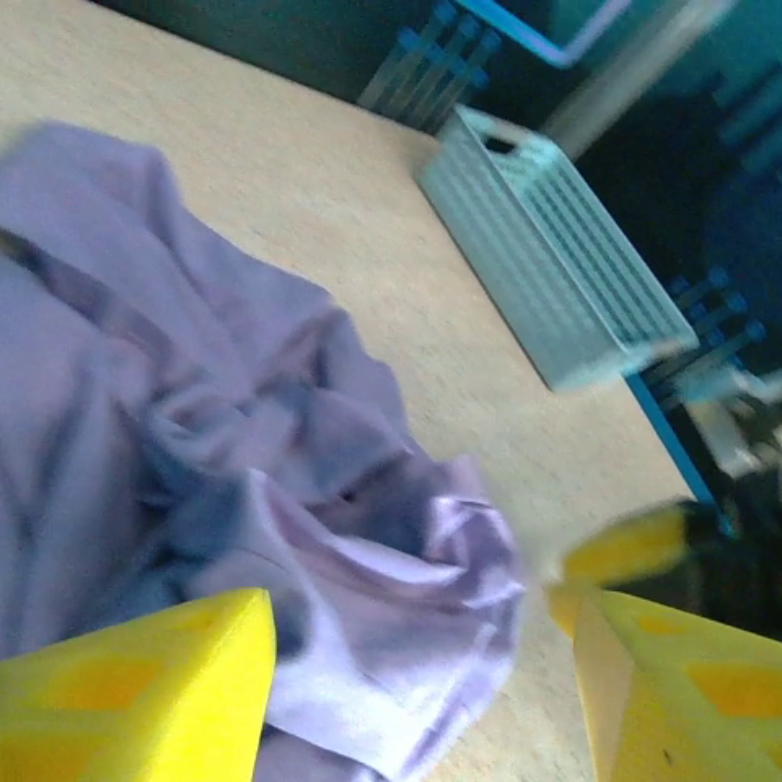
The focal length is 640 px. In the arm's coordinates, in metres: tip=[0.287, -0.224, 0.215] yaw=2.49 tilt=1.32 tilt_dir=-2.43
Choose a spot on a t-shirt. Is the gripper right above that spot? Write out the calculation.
T-shirt: at (367, 603)
Where the gripper would land: below the picture
Error right in the picture ≈ 0.062 m
Error up in the picture ≈ 0.065 m
Picture right, in the arm's axes = (cos(yaw), sin(yaw)) = (cos(2.49), sin(2.49)) = (-0.795, 0.606)
Picture up, in the arm's axes = (-sin(yaw), cos(yaw)) = (-0.606, -0.795)
Move = error right * picture right + error up * picture up = 0.062 * (-0.795, 0.606) + 0.065 * (-0.606, -0.795) = (-0.089, -0.014) m
Goal = tip + move = (0.287, -0.224) + (-0.089, -0.014) = (0.198, -0.238) m
Distance to move = sqrt((-0.089)^2 + (-0.014)^2) = 0.090 m
Lined up (within 0.02 m)? 0.090 >= 0.02, so no
